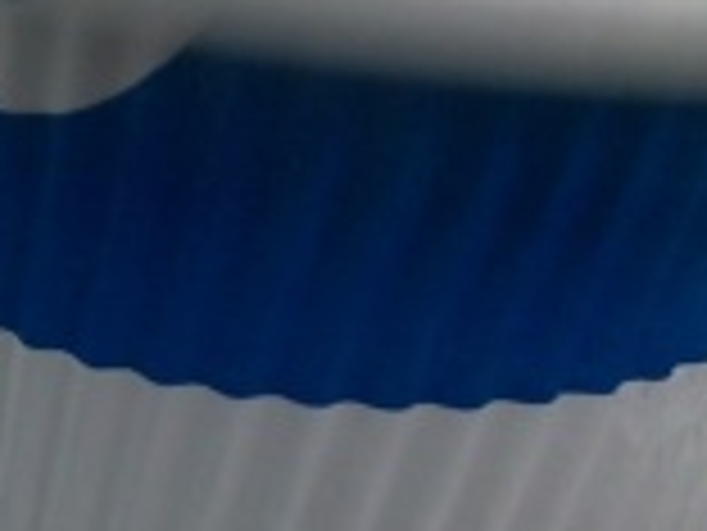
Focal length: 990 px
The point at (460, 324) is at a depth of 0.04 metres.
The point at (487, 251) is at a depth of 0.04 metres.
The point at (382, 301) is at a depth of 0.04 metres.
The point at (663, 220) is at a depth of 0.05 metres.
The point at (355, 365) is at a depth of 0.04 metres.
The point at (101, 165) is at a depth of 0.04 metres.
